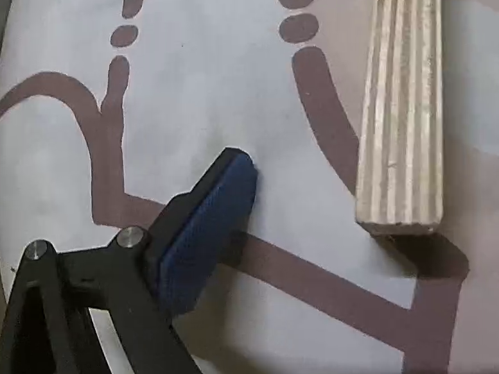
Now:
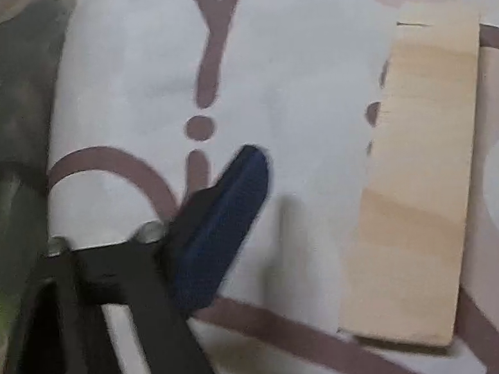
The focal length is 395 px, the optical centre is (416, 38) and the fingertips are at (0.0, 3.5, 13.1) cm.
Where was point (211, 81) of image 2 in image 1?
out of view
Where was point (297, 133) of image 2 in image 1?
[214, 27]
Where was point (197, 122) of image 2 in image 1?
[121, 31]
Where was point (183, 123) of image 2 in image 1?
[109, 34]
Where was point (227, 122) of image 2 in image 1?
[148, 26]
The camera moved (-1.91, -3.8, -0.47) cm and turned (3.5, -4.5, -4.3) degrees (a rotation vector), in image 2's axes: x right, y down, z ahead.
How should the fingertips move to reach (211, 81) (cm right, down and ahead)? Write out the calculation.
Match in image 1: out of view, so can't triangulate
Depth ≈ 15.5 cm
Right of the camera ≈ -8.9 cm
Down from the camera ≈ 1.9 cm
Offset = (right, down, depth) − fingertips = (-8.9, 1.9, 15.5) − (0.0, 3.5, 13.1) = (-8.9, -1.6, 2.4) cm
If I closed now, would that point be between the fingertips? no
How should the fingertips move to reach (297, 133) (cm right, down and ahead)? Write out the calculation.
Match in image 1: (214, 27)
Lens distortion: too large to triangulate
Depth ≈ 14.1 cm
Right of the camera ≈ -4.5 cm
Down from the camera ≈ 3.6 cm
Offset = (right, down, depth) − fingertips = (-4.5, 3.6, 14.1) − (0.0, 3.5, 13.1) = (-4.5, 0.1, 1.0) cm
If I closed now, would that point be between the fingertips? maybe
